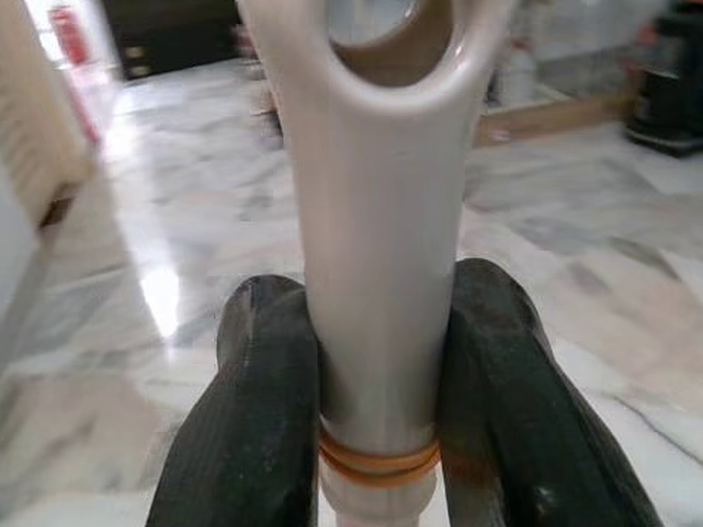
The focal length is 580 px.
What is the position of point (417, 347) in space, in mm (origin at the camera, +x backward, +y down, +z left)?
(-81, 12, -9)

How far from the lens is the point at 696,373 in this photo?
107.7cm

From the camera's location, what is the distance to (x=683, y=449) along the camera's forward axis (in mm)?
952

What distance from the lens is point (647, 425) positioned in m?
0.994

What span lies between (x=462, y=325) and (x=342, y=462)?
0.030m

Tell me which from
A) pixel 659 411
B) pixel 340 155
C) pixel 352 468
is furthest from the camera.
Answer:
pixel 659 411

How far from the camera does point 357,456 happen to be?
91 millimetres

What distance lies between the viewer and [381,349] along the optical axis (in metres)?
0.079

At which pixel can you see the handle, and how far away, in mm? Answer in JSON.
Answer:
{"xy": [381, 216], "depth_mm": 68}

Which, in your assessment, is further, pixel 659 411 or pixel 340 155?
pixel 659 411

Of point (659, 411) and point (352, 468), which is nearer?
point (352, 468)

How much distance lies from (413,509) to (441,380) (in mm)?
33

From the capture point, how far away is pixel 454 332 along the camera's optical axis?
8.5 cm

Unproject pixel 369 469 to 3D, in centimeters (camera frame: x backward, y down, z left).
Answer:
(-9.3, 3.3, -0.3)

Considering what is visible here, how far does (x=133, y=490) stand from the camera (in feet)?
3.278

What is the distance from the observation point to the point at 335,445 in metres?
0.091
